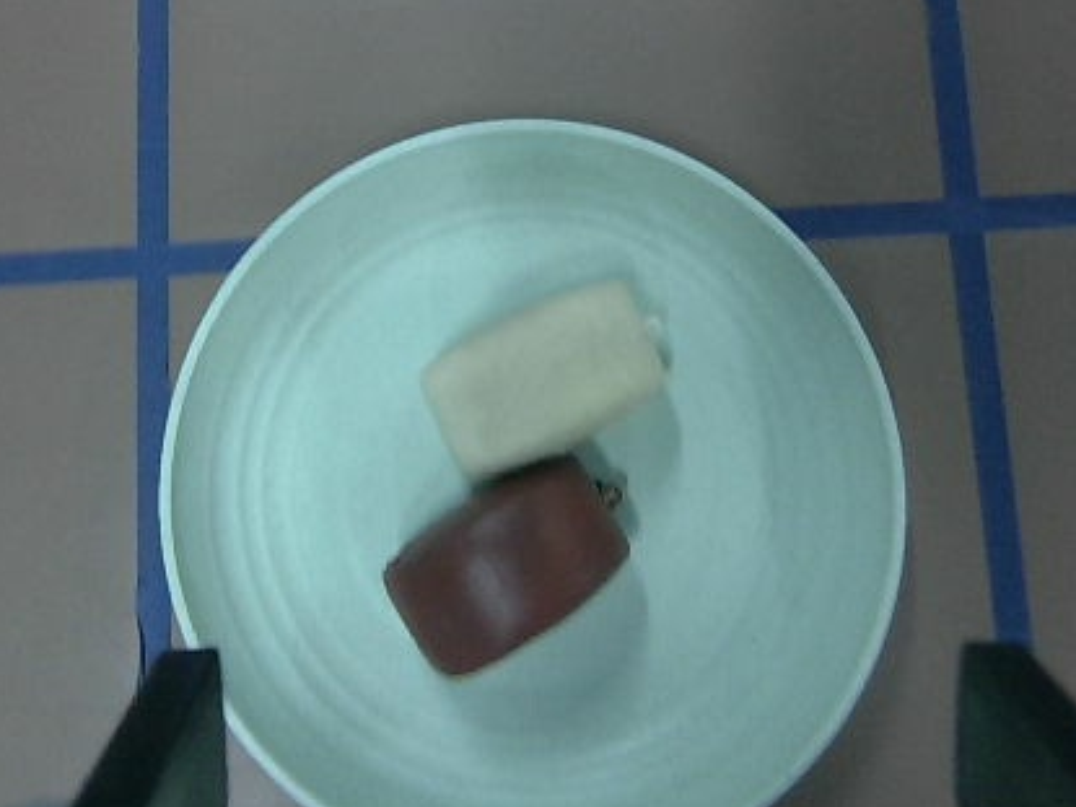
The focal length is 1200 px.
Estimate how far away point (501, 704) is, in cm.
33.5
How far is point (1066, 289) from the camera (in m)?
0.35
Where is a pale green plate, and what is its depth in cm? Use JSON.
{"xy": [628, 738], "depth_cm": 33.0}
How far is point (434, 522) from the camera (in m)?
0.34
